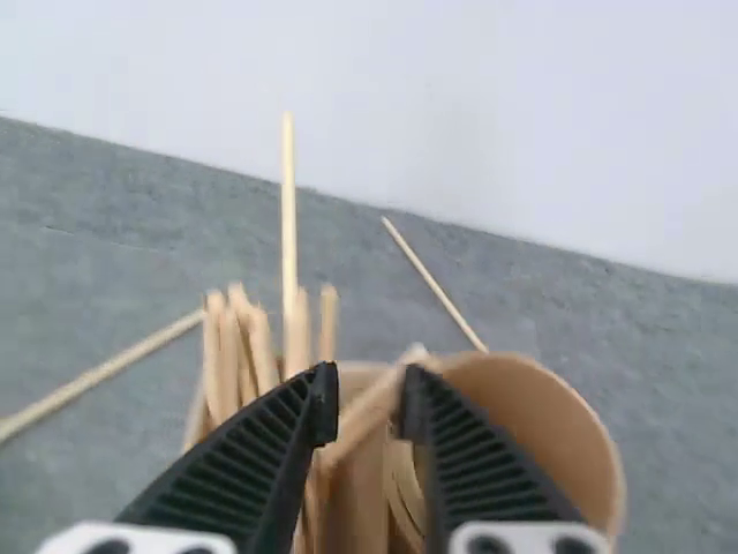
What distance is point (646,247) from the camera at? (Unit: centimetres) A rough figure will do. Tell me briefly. The camera sees point (646,247) at a depth of 54 cm.
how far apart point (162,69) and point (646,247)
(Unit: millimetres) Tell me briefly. The distance from point (162,69) to point (646,247) is 486 mm.
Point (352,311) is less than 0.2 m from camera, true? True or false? false
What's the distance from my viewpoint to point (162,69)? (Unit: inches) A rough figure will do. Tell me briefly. The distance from the camera to point (162,69) is 17 in.
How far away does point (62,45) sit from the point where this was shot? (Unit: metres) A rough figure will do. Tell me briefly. The z-distance from the camera to point (62,45) is 0.42 m.
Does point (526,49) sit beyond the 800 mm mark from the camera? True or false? false
